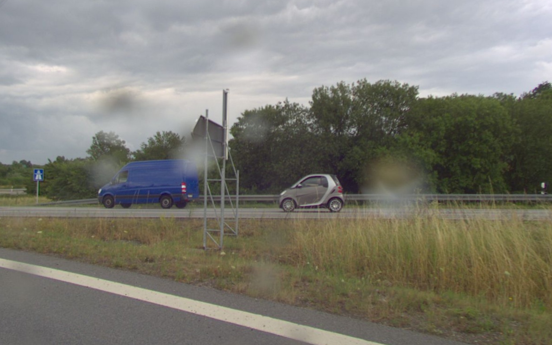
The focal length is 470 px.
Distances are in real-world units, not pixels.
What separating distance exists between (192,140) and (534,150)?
35.1 meters

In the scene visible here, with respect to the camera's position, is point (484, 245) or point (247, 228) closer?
point (484, 245)

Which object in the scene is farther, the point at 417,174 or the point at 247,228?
the point at 417,174

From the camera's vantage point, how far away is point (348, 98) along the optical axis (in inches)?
1504

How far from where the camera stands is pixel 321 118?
3793 centimetres

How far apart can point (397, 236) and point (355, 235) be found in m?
1.45

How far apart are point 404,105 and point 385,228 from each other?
29532 mm

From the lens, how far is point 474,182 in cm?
3603

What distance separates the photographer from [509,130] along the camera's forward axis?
37024 mm

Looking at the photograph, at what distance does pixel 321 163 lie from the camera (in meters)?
36.9

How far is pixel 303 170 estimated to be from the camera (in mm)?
36059

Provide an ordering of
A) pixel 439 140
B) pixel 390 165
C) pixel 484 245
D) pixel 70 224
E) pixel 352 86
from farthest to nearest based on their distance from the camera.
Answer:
1. pixel 352 86
2. pixel 439 140
3. pixel 390 165
4. pixel 70 224
5. pixel 484 245

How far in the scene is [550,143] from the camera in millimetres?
35795

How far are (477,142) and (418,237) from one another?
30.3 m

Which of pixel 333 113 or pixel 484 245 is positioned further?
pixel 333 113

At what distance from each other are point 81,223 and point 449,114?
102ft

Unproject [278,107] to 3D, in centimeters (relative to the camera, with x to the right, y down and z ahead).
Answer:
(18, -521, 3854)

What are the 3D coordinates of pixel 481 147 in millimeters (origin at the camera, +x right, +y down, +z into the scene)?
(15134, -1826, 36246)

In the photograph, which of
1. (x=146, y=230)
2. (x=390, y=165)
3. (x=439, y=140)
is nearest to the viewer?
(x=146, y=230)

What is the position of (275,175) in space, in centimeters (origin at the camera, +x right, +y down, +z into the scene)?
(-8, 20, 3809)

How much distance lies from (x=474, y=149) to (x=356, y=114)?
8.83 meters

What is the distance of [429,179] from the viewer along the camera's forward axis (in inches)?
1364

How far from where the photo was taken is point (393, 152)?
34555 millimetres
